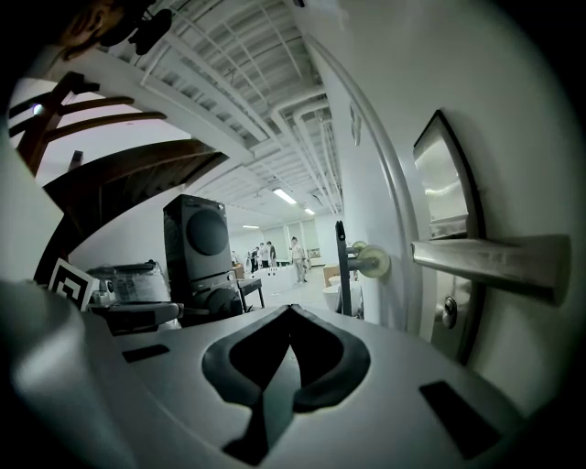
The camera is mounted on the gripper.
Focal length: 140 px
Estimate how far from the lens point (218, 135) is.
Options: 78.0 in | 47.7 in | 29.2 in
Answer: 47.7 in
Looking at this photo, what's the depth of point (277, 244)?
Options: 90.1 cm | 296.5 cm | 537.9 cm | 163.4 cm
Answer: 537.9 cm
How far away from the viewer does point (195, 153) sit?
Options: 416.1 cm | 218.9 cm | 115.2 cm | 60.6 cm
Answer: 115.2 cm
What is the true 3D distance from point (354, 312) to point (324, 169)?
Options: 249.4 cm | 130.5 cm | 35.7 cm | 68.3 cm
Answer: 249.4 cm
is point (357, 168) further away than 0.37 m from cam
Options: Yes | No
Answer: Yes
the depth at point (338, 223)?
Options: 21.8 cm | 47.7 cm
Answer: 47.7 cm
